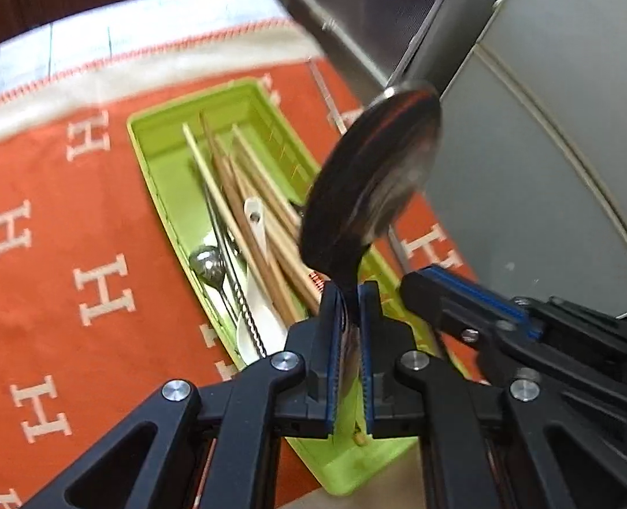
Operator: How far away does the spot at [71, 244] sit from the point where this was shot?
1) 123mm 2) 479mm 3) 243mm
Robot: 3
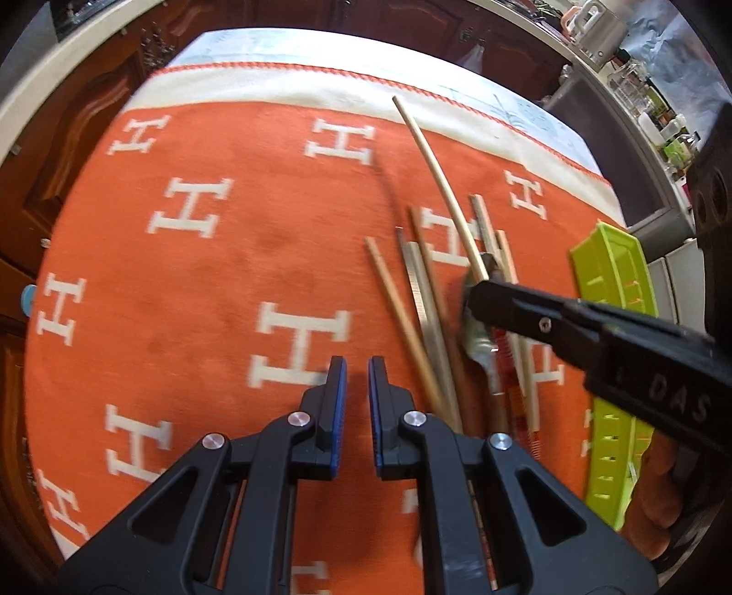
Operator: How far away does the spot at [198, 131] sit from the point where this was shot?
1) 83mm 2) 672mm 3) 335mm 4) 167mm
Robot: 4
